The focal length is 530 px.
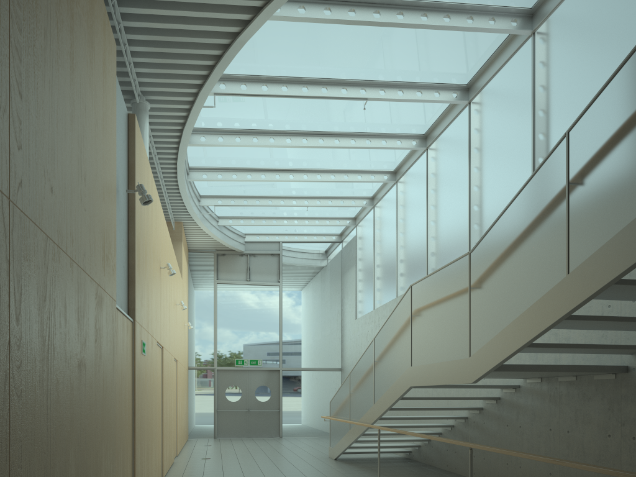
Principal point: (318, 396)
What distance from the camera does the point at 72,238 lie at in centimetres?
295

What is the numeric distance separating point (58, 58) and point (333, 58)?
5715 mm

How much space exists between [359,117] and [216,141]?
2.52 m

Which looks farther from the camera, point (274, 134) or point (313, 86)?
point (274, 134)

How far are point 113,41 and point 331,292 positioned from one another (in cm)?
1269

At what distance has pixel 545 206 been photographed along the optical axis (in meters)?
3.87

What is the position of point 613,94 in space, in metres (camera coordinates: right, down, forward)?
(1.79, -1.83, 3.21)

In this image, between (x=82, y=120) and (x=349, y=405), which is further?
(x=349, y=405)

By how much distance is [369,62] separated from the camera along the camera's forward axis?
7.45 meters

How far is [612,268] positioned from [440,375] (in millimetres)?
2530

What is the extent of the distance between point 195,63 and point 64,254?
4.87 metres

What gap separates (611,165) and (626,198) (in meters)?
0.28

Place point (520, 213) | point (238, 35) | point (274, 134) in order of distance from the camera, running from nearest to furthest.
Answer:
point (520, 213), point (238, 35), point (274, 134)

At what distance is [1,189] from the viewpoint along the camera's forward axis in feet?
6.44

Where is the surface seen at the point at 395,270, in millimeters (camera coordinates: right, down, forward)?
(1734, -2803, 11741)

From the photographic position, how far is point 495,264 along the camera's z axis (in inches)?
179

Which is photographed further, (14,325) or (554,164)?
(554,164)

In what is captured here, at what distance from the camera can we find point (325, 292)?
654 inches

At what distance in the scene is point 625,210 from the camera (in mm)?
3113

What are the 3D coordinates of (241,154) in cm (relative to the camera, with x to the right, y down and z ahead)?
(-149, -472, 1031)

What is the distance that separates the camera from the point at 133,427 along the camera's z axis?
17.3 feet

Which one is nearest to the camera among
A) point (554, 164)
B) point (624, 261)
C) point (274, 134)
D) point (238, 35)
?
point (624, 261)

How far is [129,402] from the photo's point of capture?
5091 mm
